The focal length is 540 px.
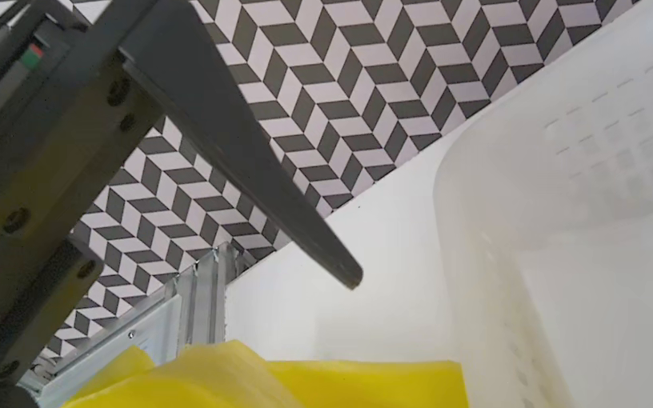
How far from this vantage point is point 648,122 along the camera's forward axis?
30.5 centimetres

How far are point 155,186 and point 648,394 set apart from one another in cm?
44.5

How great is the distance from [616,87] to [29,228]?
0.282 m

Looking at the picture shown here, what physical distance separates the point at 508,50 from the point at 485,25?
34 millimetres

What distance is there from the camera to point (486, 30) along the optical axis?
49.1cm

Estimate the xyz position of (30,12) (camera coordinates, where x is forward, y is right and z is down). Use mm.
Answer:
(116, -69, -42)

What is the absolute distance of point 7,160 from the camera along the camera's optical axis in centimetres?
10.7

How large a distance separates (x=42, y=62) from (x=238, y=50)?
35.8 centimetres

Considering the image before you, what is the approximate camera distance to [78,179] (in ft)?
0.413

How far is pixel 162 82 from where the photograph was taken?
0.371 feet

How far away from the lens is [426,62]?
499 millimetres

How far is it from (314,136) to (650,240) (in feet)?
0.963

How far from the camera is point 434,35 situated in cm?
48.4

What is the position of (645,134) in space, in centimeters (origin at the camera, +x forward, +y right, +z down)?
(30.8, 15.8, -3.2)

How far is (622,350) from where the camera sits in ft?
0.914

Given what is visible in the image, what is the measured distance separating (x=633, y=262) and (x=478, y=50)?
25.1 cm

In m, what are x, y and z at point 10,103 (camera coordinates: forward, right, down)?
(0.110, -0.070, -0.021)

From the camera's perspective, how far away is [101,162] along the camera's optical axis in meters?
0.128
